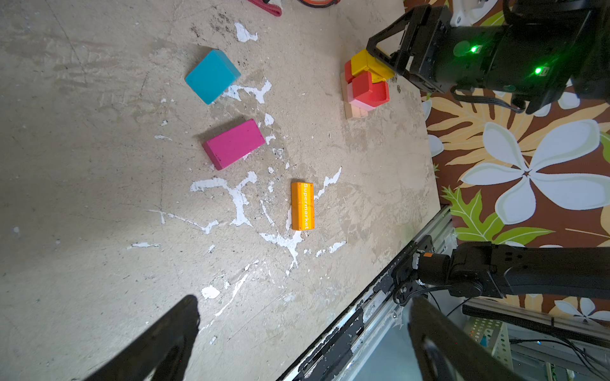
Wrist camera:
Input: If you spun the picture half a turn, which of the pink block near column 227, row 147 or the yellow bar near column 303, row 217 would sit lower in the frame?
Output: the pink block
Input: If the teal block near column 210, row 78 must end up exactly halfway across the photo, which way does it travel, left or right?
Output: right
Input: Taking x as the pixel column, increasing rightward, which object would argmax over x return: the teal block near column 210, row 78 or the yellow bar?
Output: the yellow bar
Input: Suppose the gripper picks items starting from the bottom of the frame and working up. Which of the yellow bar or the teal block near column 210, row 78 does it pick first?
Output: the yellow bar
